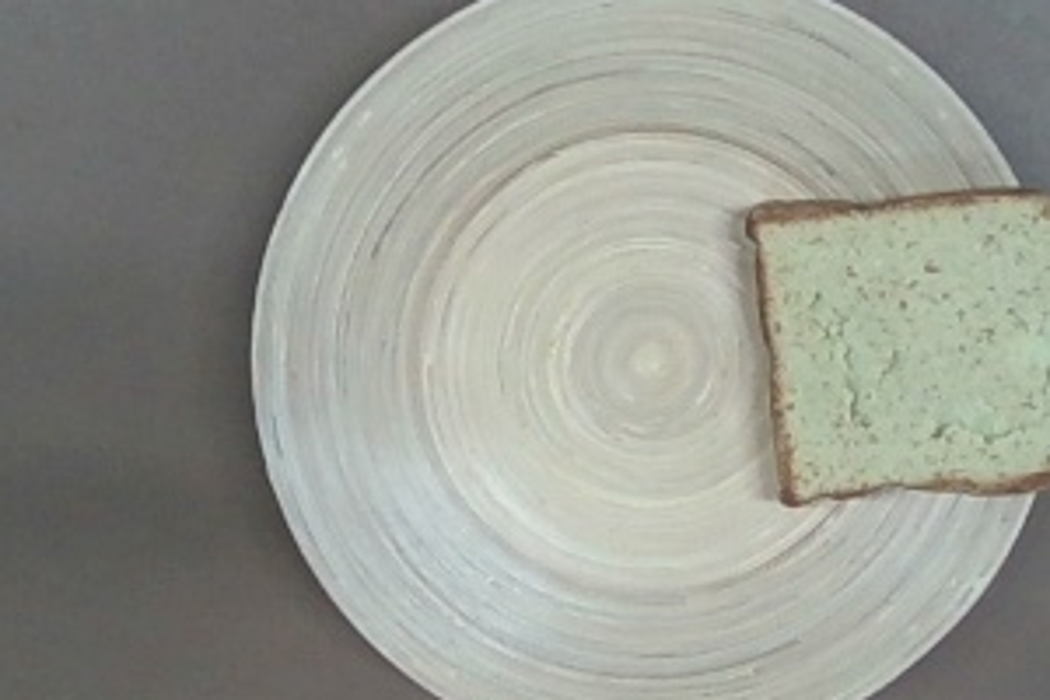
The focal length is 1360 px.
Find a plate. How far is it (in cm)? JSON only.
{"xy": [502, 327], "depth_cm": 52.5}
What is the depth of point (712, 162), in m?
0.507
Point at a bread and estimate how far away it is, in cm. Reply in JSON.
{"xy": [971, 344], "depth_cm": 48.2}
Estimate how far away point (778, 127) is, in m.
0.498
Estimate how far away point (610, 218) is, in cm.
51.7
